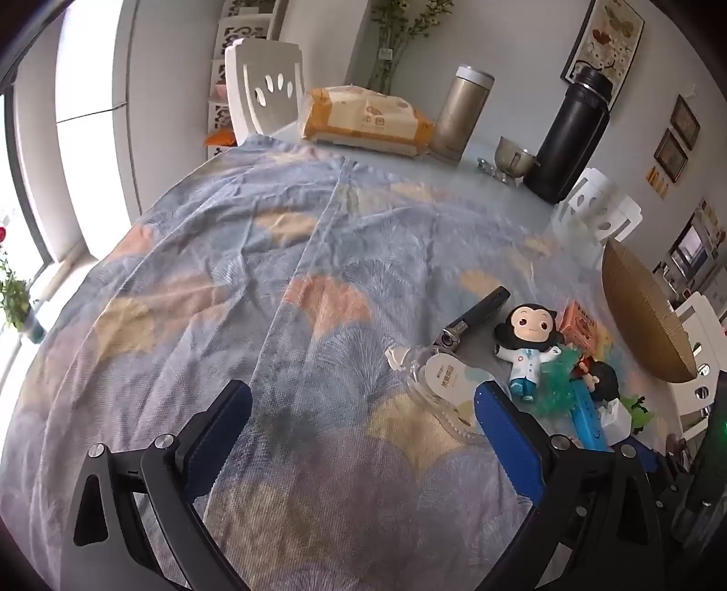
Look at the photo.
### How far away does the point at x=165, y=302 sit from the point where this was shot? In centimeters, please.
12.3cm

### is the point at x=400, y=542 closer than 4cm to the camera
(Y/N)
N

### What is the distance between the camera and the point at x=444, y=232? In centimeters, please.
20.7cm

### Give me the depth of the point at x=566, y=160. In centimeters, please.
43.8cm

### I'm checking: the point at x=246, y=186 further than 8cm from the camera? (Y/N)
Y

